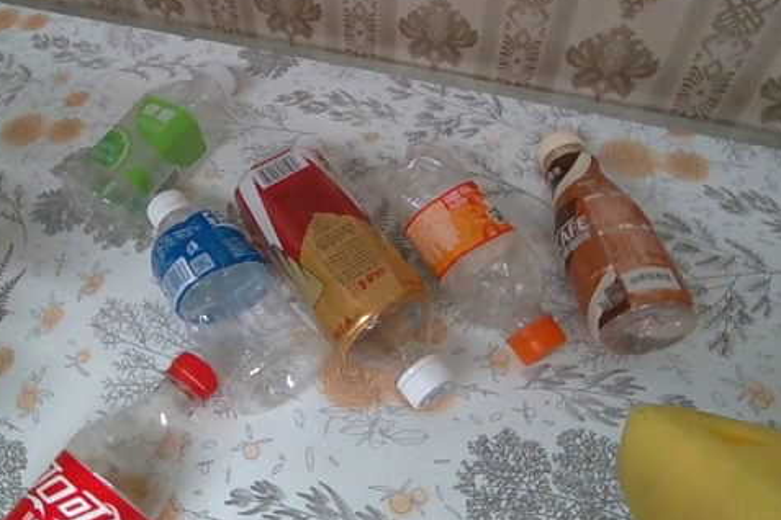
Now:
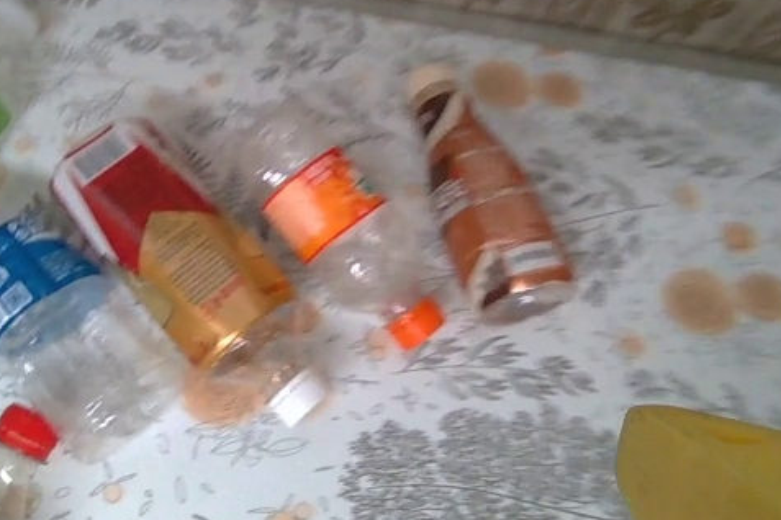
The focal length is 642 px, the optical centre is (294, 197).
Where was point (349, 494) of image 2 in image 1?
[464, 488]
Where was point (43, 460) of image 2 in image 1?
[201, 406]
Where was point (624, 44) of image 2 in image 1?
[755, 134]
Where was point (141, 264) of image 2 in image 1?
[302, 251]
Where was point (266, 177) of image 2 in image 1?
[410, 201]
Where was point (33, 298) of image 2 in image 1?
[215, 266]
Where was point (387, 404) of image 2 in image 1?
[506, 414]
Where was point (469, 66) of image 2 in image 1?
[598, 141]
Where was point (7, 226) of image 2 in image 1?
[201, 213]
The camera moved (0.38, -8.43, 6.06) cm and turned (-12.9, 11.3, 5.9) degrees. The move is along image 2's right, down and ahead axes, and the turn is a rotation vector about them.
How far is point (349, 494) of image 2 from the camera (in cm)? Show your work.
In image 1: (464, 488)
Lens distortion: small
Corrected for the turn = (464, 488) rotated by (12.9, -11.3, -5.9) degrees = (345, 310)
Shift in y = 310 - 494 = -184 px
Pixels from centre = 310 - 197 = 113 px
Depth = (focal length · move down - pixels from centre · move ahead) / shift = (642 · (-8.43) - 113 · 6.06) / (-184) = (-5412.06 - 684.78) / (-184) = -6096.84 / (-184) = 33.1 cm
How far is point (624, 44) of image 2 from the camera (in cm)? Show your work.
In image 1: (755, 134)
Lens distortion: small
Corrected for the turn = (755, 134) rotated by (12.9, -11.3, -5.9) degrees = (588, -41)
Shift in y = -41 - 44 = -85 px
Pixels from centre = -41 - 197 = -238 px
Depth = (focal length · move down - pixels from centre · move ahead) / shift = (642 · (-8.43) - (-238) · 6.06) / (-85) = (-5412.06 - (-1442.28)) / (-85) = -3969.78 / (-85) = 46.7 cm
